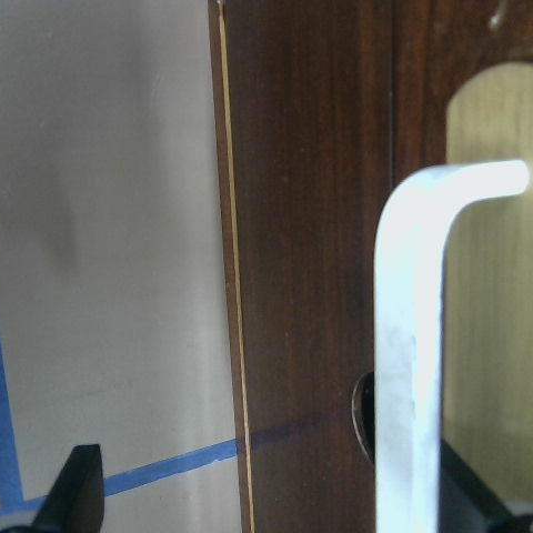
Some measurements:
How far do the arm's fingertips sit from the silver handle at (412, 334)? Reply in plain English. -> About 7.4 cm straight-line.
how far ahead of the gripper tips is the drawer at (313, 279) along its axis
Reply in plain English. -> Something like 4.1 cm.
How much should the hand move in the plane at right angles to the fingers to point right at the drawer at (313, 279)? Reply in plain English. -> The offset is 2.4 cm to the right and 4.9 cm up.
